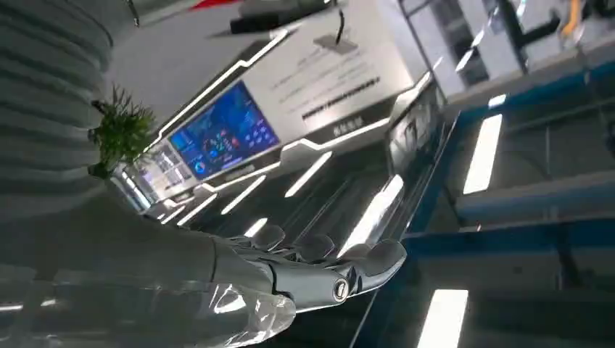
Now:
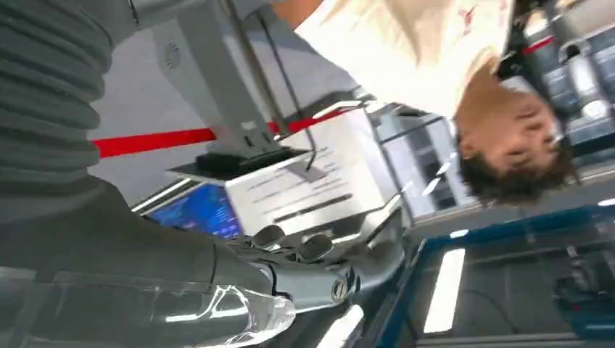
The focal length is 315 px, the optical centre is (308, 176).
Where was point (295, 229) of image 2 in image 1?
[324, 122]
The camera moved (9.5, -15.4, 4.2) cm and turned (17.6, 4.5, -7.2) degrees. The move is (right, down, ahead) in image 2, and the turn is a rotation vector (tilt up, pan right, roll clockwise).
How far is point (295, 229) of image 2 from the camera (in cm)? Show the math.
Match in image 1: (324, 122)
Lens distortion: small
Corrected for the turn = (324, 122) rotated by (-17.6, -4.5, 7.2) degrees = (300, 220)
Disparity in y = 220 − 229 = -9 px, too small to triangulate
Depth by eye ≈ 586.3 cm
